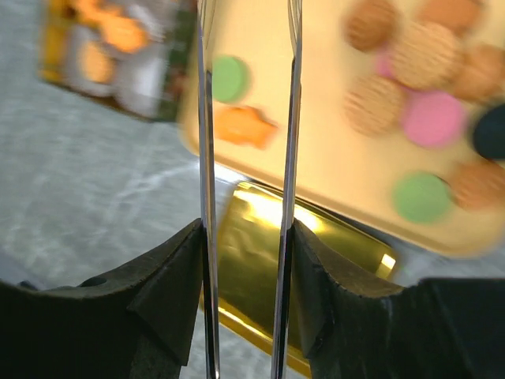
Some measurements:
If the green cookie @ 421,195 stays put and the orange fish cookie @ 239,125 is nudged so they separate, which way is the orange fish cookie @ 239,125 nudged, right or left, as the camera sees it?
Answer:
Left
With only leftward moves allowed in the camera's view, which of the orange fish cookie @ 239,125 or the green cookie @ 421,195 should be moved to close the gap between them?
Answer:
The green cookie
